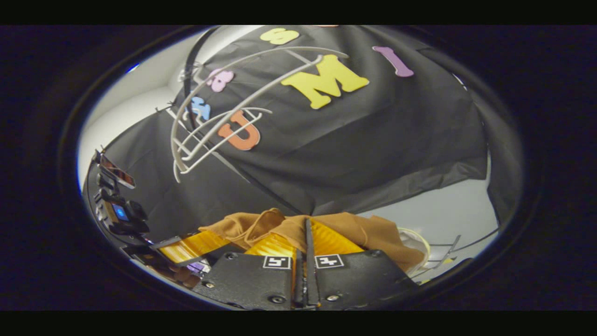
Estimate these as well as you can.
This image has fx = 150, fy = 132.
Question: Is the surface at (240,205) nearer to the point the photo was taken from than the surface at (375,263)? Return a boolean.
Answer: False

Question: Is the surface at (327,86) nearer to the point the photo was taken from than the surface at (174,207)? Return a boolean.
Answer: True

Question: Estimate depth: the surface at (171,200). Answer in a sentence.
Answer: The depth is 98.9 cm.

